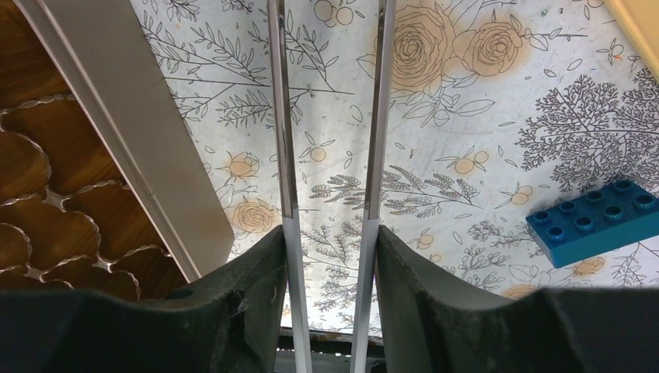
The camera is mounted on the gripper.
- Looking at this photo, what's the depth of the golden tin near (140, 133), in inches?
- about 6.1in
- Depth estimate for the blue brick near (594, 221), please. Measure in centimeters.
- about 19.8cm
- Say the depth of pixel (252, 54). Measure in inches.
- about 6.8in
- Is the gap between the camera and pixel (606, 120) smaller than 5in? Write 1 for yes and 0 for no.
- 0
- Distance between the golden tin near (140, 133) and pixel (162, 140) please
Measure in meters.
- about 0.018m
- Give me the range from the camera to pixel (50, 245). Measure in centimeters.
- about 18.5cm
